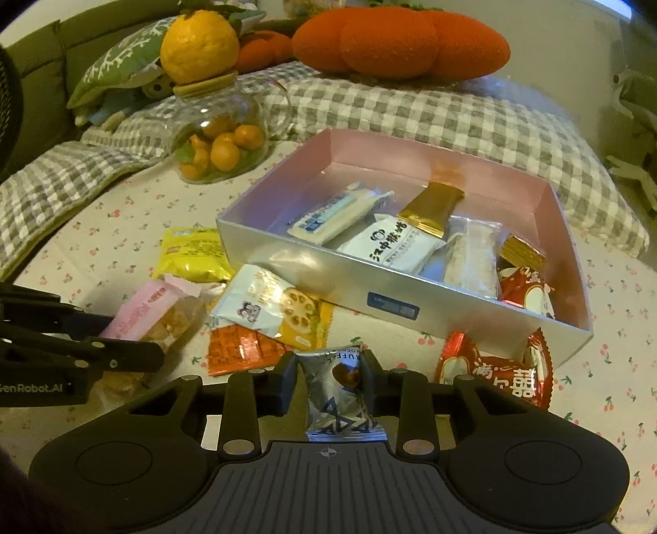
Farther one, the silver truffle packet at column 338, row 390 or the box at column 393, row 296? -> box
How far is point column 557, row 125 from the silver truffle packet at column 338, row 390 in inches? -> 19
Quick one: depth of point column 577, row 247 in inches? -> 10
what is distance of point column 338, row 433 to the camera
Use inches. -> 4
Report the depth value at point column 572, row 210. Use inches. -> 11
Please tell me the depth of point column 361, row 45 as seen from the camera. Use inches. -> 12
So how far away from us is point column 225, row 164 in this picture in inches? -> 13
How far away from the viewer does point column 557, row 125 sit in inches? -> 12
